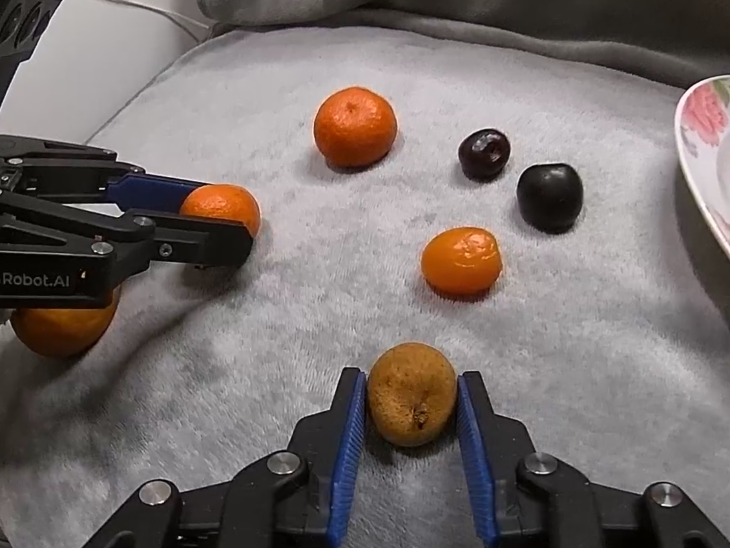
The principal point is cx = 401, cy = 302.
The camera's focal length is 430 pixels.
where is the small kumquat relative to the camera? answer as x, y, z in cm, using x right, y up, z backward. 1.8, 0.5, -14.0
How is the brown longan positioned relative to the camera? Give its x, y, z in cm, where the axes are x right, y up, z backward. 0.2, -3.4, -10.9
